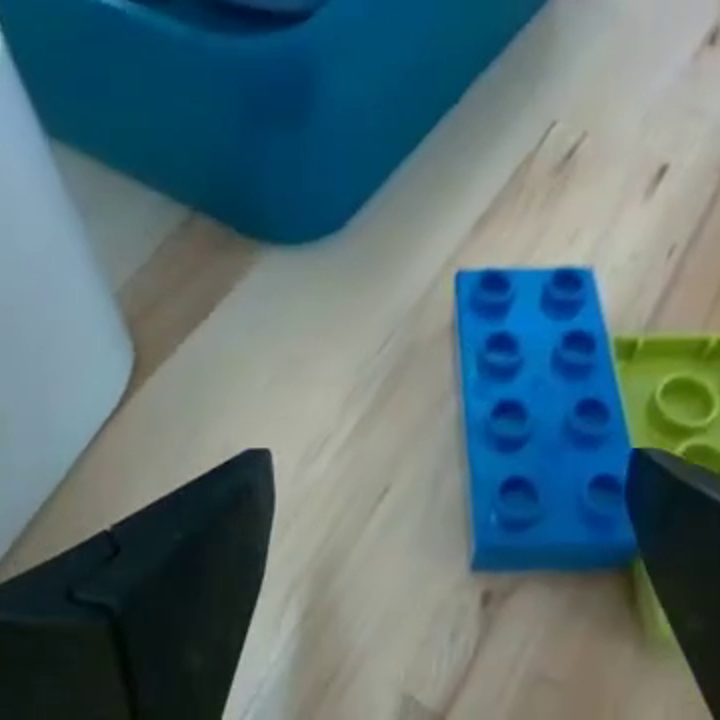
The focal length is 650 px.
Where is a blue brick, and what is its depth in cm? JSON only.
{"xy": [547, 433], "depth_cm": 12.7}
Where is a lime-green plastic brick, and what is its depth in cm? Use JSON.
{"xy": [693, 397], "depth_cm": 14.1}
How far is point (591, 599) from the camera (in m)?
0.129
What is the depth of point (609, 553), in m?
0.120
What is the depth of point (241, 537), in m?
0.088
